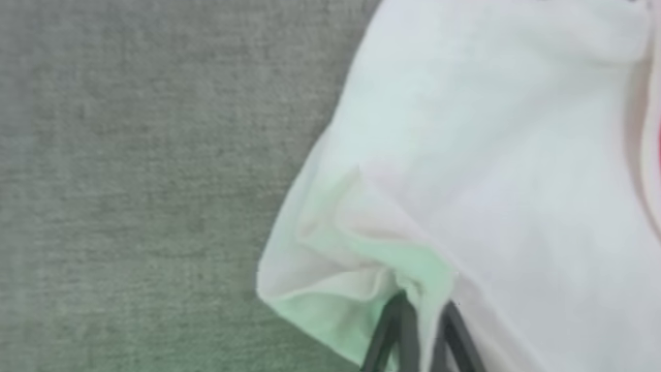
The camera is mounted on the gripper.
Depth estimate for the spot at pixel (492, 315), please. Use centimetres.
9.0 centimetres
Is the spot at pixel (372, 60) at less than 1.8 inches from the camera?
No
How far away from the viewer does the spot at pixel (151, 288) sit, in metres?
0.099 metres
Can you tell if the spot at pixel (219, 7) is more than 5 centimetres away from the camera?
Yes
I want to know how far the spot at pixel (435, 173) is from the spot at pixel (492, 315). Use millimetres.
29 millimetres
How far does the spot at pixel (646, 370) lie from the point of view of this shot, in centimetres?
8.9 centimetres
